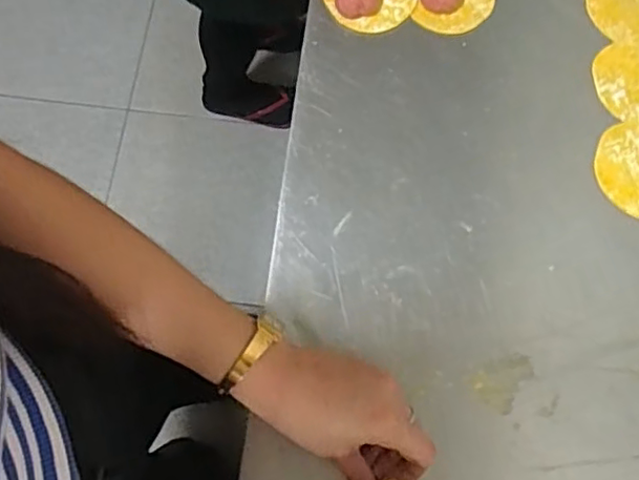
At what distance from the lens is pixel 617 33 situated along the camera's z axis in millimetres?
542

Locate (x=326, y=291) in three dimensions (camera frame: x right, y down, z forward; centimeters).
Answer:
(0.6, 3.9, 49.6)

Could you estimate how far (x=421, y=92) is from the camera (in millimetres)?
532

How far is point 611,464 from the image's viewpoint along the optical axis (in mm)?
464

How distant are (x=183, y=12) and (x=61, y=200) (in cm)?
117.6

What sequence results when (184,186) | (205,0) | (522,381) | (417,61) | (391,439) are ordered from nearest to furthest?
(391,439) < (522,381) < (417,61) < (205,0) < (184,186)

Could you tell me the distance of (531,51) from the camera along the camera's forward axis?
1.769ft

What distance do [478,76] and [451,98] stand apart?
3.3cm

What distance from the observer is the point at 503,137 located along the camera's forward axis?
52.2 cm

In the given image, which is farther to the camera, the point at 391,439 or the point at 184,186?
the point at 184,186

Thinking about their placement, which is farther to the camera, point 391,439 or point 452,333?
point 452,333

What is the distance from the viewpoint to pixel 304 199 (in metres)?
0.510

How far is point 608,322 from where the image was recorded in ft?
1.596

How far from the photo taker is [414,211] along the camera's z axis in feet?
1.673

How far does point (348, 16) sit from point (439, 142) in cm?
13.8

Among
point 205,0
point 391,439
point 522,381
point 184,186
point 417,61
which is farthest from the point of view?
point 184,186

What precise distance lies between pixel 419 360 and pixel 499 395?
0.211 ft

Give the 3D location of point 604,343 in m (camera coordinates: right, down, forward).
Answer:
(0.218, 0.078, 0.484)

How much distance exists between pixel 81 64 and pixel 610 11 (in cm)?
116.6

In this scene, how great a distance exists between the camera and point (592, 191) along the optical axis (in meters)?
0.510

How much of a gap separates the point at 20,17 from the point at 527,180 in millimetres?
1342

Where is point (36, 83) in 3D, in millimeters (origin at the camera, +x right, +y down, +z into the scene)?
(-622, -345, 1367)

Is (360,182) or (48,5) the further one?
(48,5)
